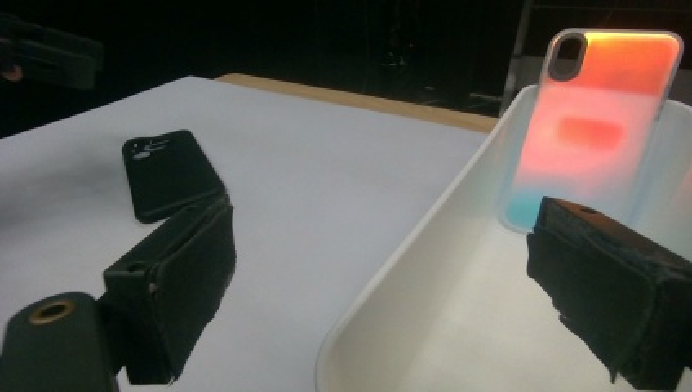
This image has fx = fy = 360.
Please tell me the depth of the spot at pixel (493, 18) as seen from the camera.
=> The depth of the spot at pixel (493, 18) is 175.9cm.
quick check: the spot at pixel (444, 203) or the spot at pixel (622, 75) closer to cam?
=> Out of the spot at pixel (444, 203) and the spot at pixel (622, 75), closest to the camera is the spot at pixel (444, 203).
Between the spot at pixel (549, 157) and the spot at pixel (196, 33), which is nearer the lens?
=> When the spot at pixel (196, 33) and the spot at pixel (549, 157) are compared by distance to the camera, the closer is the spot at pixel (549, 157).
At what distance from the camera does the spot at pixel (288, 57) appear?
=> From where the picture was taken, the spot at pixel (288, 57) is about 157.2cm away.
